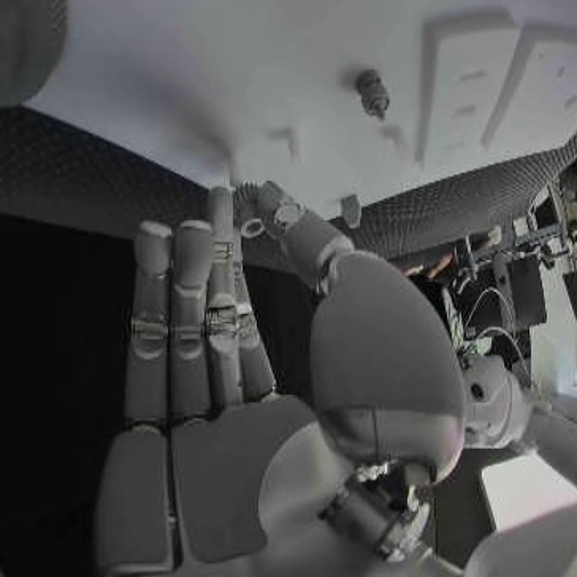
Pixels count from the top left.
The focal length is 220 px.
how far away is the small peg at (373,89) from the camera in this shot
Use m.
0.08
what depth is the board at (301,38) at
Use m.
0.06
Based on this photo, what's the distance between the small peg at (373,89) and point (273,156) in m?
0.07
